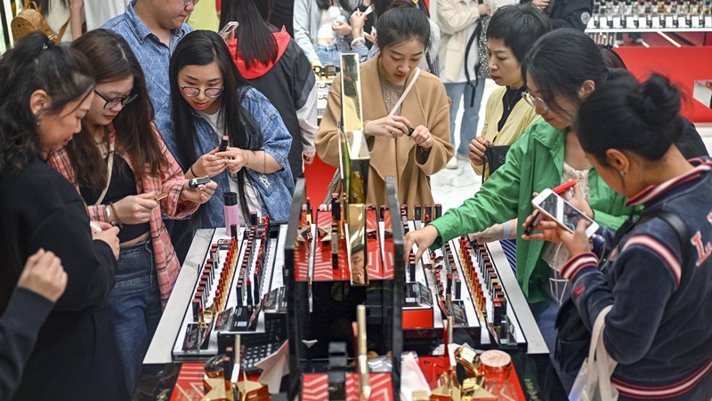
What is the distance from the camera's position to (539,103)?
205 centimetres

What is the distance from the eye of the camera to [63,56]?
1.76 m

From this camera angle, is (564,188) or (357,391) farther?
(564,188)

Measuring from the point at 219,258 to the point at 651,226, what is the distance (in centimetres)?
145

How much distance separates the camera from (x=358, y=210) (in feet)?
5.48

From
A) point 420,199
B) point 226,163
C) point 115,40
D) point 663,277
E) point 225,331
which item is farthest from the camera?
point 420,199

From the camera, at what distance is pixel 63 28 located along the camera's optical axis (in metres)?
5.11

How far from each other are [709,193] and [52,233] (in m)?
1.53

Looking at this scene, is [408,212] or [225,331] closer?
[225,331]

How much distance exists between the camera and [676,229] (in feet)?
4.58

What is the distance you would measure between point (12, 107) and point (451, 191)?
419cm

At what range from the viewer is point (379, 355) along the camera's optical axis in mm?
1728

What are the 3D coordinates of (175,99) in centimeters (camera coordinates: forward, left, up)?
(270, 72, 41)

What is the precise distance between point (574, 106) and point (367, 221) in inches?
28.3

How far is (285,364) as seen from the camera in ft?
5.78

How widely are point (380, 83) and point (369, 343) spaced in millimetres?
1522

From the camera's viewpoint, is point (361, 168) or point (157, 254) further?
point (157, 254)

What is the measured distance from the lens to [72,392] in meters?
1.88

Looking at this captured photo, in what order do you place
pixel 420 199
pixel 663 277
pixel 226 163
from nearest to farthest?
pixel 663 277 < pixel 226 163 < pixel 420 199

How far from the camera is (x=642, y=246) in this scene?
54.8 inches

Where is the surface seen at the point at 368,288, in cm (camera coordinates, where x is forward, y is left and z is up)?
(168, -3, -22)

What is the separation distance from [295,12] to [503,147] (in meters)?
2.92

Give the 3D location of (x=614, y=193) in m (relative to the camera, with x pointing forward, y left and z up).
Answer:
(2.04, -0.78, 0.02)
